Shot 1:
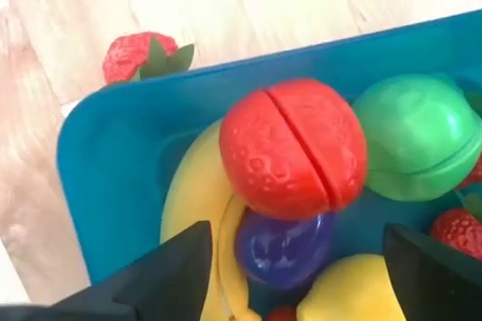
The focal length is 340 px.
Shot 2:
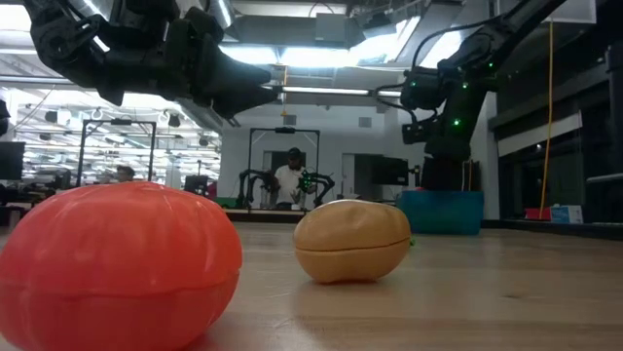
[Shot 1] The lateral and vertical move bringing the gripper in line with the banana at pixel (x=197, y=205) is 3.4 centimeters to the left and 0.6 centimeters up.
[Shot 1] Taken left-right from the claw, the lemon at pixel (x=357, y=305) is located 2.5 centimeters to the right.
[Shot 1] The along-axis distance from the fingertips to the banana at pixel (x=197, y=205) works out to 1.8 centimeters.
